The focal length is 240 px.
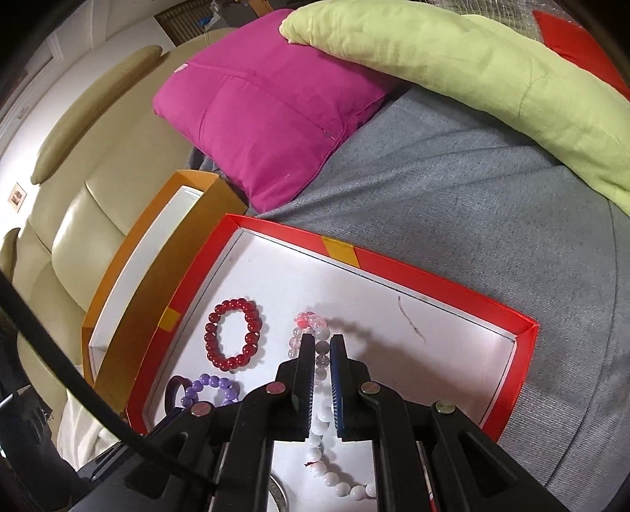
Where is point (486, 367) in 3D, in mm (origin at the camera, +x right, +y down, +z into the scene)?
(88, 47, 99)

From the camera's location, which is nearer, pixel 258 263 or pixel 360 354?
pixel 360 354

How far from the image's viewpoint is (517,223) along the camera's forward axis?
13.1 cm

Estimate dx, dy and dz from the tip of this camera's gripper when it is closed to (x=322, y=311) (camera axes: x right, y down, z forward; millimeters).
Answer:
(1, -14, 28)

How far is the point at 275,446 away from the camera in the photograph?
12.4cm

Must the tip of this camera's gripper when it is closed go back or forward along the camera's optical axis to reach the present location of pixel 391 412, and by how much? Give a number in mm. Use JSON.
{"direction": "back", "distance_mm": 68}

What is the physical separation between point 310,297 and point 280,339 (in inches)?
1.41

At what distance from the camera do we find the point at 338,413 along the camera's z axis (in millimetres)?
68

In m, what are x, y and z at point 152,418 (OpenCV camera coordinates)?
(-0.185, 0.157, 0.187)

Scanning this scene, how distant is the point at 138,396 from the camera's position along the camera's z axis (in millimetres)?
190

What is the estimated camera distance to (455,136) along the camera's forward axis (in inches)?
7.60

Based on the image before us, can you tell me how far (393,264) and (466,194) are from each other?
0.329 feet

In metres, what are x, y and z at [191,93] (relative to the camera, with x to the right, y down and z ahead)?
(-0.182, -0.263, 0.234)

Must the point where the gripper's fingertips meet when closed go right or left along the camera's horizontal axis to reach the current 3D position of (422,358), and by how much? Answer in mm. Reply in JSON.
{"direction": "right", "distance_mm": 55}

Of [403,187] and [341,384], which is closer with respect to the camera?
[341,384]

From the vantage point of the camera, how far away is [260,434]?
0.173 feet

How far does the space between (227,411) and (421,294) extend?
0.114 m

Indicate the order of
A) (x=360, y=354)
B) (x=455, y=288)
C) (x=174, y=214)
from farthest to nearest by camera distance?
(x=174, y=214) > (x=360, y=354) > (x=455, y=288)

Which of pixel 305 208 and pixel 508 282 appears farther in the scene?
pixel 305 208

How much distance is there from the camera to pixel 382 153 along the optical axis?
22.1cm

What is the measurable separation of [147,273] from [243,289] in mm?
120

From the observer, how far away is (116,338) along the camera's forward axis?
199 mm

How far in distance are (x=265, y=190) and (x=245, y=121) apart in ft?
0.299

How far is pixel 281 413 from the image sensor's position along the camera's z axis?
0.224ft

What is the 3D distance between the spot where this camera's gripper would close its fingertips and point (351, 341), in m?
0.021

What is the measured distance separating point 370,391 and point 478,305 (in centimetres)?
6.9

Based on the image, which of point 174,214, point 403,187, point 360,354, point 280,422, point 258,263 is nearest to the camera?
point 280,422
